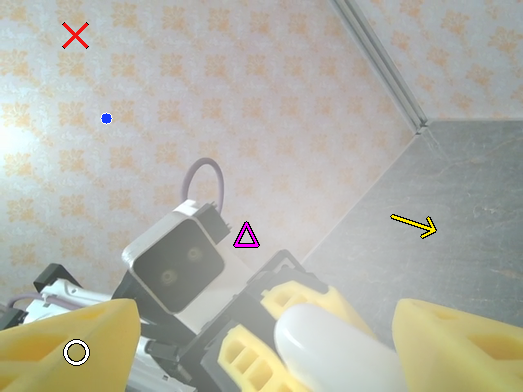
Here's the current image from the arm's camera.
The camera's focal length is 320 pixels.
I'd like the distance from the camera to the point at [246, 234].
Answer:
about 81.3 centimetres
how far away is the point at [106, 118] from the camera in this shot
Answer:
about 65.9 centimetres
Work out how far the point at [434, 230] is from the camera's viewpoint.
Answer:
about 58.4 centimetres
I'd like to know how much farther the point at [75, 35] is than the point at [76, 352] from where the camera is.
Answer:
about 54.9 centimetres
